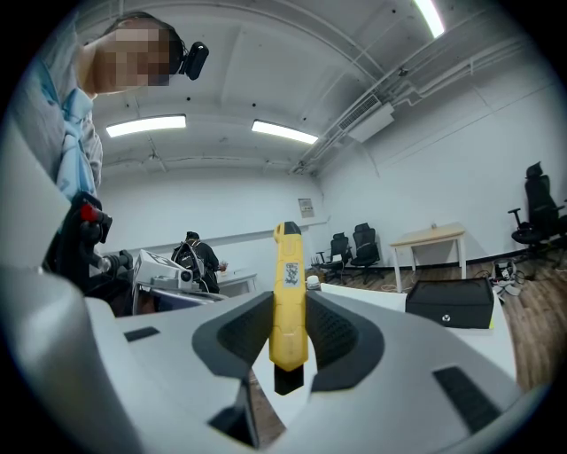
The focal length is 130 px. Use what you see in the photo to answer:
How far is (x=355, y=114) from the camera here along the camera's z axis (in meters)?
1.78

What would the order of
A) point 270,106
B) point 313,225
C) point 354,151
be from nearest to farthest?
point 270,106
point 354,151
point 313,225

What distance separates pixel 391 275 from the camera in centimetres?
217.5

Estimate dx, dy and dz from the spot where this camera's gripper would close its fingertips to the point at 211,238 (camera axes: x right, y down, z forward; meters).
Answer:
(-1.552, 0.191, 2.437)

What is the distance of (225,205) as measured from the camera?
277.7 centimetres

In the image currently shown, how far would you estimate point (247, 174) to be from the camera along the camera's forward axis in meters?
3.13

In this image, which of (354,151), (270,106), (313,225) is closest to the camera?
(270,106)

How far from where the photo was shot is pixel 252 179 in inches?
124.58

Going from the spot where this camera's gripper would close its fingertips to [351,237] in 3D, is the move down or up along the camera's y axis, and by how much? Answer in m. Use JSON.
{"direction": "down", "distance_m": 0.233}

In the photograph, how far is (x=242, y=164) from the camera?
9.768 feet

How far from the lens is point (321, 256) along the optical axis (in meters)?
3.20

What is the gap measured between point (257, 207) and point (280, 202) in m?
0.64

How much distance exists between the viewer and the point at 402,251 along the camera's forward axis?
2.15m

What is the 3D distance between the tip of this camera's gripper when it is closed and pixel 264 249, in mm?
3060

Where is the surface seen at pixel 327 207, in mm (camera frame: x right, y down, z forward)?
(1248, -589, 3940)

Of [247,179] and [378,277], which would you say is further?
[247,179]

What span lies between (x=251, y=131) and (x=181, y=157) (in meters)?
1.47

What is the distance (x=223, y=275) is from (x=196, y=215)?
1.37 metres

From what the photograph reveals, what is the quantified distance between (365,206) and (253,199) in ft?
8.69

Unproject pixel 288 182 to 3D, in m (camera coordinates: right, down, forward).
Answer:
(0.055, -1.246, 3.649)

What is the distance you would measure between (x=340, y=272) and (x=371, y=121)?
3.41 m

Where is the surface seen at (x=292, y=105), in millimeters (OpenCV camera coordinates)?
(117, -2221, 1960)

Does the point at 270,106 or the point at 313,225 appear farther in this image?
the point at 313,225

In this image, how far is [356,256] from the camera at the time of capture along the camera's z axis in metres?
3.11

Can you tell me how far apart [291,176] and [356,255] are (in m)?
2.77

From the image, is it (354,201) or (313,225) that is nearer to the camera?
(354,201)

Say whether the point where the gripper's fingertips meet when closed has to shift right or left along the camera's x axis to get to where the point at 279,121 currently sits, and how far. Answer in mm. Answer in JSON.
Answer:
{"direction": "left", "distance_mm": 128}
